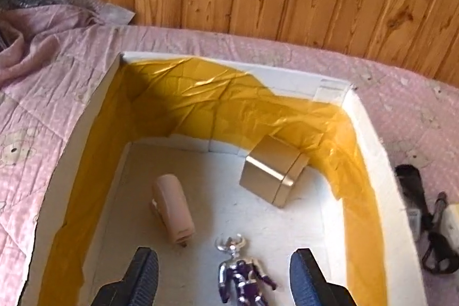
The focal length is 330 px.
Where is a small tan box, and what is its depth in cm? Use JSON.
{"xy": [273, 165], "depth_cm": 31.0}
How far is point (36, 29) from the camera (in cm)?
47.9
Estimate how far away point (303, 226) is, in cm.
32.4
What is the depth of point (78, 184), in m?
0.227
